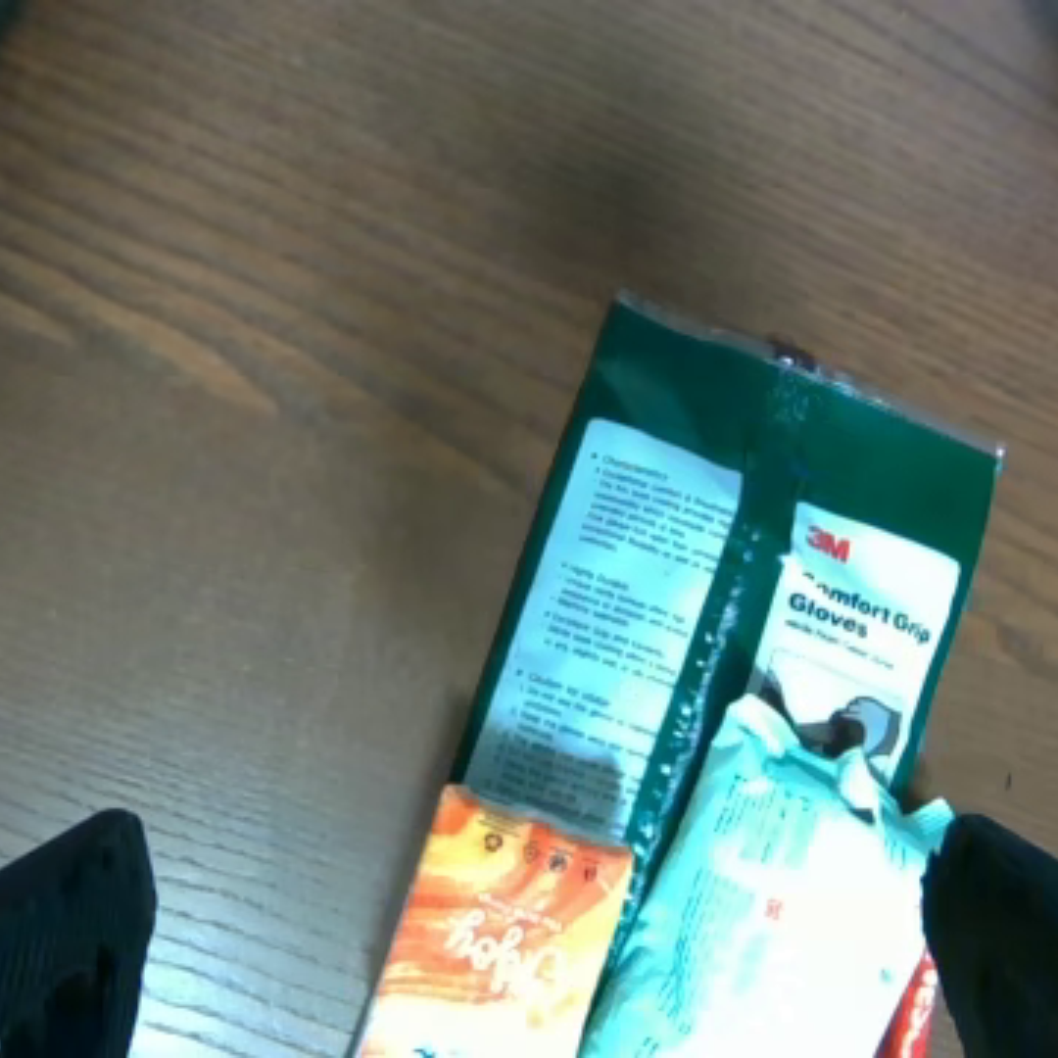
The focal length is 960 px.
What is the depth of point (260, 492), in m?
0.275
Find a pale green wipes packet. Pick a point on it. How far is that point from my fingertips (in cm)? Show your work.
Where the fingertips would meet: pixel (523, 868), depth ≈ 9.5 cm
Pale green wipes packet: pixel (771, 956), depth ≈ 24.5 cm
Ahead = object depth − fingertip depth = 24.5 − 9.5 = 15.0 cm
Right of the fingertips ≈ 6.2 cm
Down from the fingertips ≈ 7.6 cm
Total distance = √(ahead² + right² + down²) = √(15.0² + 6.2² + 7.6²) = 17.9 cm
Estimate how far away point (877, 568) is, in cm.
29.4
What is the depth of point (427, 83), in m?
0.301
